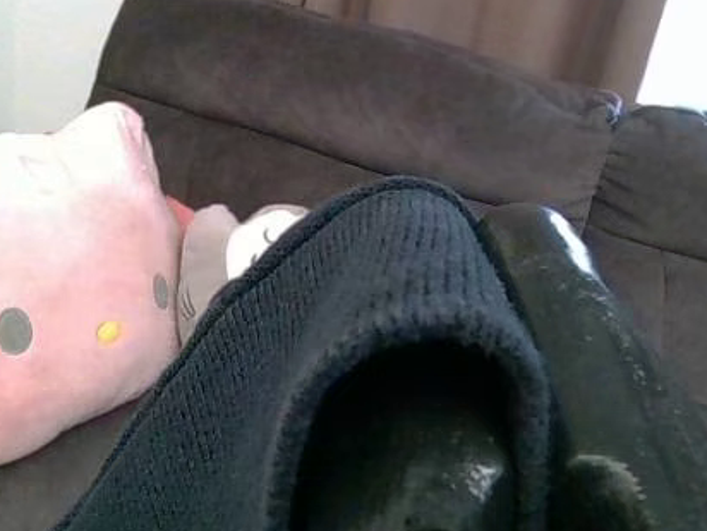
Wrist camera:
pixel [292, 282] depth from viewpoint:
8.9 cm
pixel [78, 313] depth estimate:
68.3 cm
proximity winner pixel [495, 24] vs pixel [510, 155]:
Pixel [510, 155]
